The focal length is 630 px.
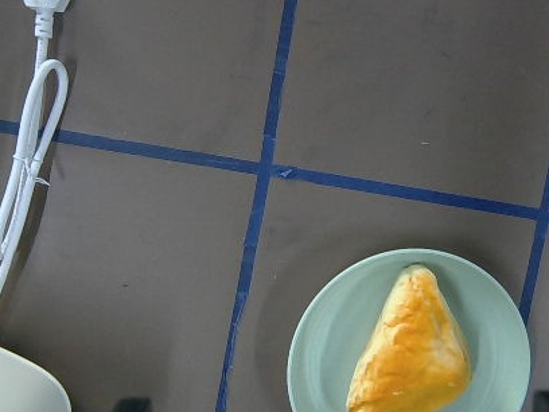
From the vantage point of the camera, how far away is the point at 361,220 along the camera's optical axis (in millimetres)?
510

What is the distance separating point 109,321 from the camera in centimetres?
50.9

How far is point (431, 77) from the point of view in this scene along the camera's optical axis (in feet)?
1.629

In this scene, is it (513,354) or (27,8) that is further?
(513,354)

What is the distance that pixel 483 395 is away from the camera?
529mm

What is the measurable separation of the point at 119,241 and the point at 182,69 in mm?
145

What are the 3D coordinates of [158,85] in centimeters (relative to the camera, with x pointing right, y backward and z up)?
(-9.0, -48.5, 9.4)

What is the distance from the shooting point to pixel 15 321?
19.85 inches

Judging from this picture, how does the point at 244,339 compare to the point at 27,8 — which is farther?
the point at 244,339

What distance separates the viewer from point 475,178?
1.675ft

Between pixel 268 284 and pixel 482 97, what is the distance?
0.231 meters

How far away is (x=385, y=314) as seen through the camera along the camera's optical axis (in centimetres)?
49.3

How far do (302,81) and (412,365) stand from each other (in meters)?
0.235

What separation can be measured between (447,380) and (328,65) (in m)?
0.260

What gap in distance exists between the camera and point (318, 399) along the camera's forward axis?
1.695ft

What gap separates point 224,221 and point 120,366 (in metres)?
0.145

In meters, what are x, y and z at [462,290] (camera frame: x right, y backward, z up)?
(0.153, -0.508, -0.068)

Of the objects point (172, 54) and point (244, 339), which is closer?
point (172, 54)

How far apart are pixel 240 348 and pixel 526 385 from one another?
240 mm

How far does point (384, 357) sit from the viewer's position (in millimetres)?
481

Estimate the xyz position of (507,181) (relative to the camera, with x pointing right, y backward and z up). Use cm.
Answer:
(19.3, -51.3, 2.1)
